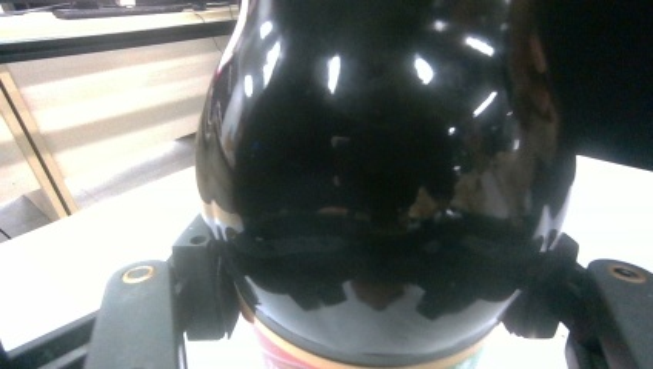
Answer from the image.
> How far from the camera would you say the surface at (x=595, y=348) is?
Looks like 6.7 cm.
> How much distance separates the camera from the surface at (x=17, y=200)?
I'd say 146.6 cm.
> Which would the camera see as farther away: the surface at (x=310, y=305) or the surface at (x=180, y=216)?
The more distant is the surface at (x=180, y=216).
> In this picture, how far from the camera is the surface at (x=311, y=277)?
Roughly 6.7 cm.
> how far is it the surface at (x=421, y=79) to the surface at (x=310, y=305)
Looks like 5.0 cm.
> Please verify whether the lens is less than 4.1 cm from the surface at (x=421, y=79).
Nope.
